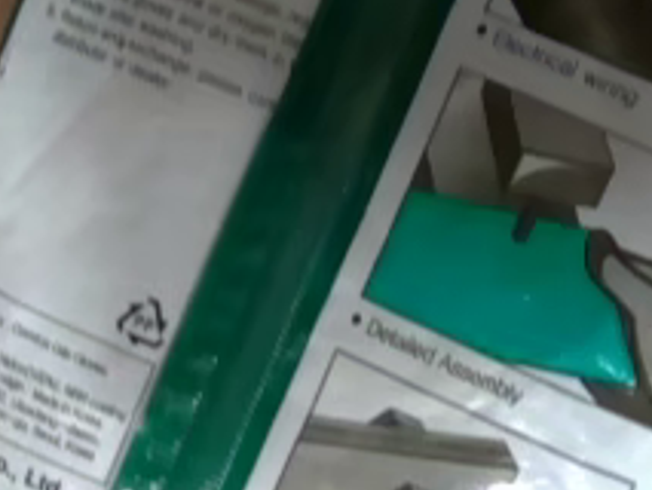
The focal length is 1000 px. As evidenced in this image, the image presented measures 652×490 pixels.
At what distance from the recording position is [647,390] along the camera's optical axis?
0.476ft

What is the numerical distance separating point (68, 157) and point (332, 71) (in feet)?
0.148

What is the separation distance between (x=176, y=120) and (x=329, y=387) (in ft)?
0.156

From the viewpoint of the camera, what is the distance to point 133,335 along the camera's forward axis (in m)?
0.157

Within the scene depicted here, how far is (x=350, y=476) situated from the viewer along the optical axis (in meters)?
0.150

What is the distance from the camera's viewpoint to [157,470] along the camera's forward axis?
0.513 ft

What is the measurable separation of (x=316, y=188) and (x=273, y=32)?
2.5 cm

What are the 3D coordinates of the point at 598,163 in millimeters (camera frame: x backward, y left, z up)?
(-146, -40, 12)

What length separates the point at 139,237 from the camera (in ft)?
0.519

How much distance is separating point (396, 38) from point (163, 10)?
3.7 cm

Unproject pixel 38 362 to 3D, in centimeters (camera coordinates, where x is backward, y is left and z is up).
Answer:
(-16.1, 4.5, -1.9)

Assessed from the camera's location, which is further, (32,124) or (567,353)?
(32,124)

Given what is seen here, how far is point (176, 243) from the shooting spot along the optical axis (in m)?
0.157

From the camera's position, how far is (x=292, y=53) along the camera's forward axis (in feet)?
0.503

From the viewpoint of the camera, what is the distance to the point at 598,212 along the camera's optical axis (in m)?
0.145

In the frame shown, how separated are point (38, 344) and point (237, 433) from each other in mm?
35

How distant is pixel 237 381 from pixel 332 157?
37mm

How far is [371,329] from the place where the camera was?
0.490ft

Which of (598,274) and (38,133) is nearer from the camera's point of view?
(598,274)

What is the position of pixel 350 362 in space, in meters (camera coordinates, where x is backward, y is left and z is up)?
(-0.150, -0.004, -0.018)
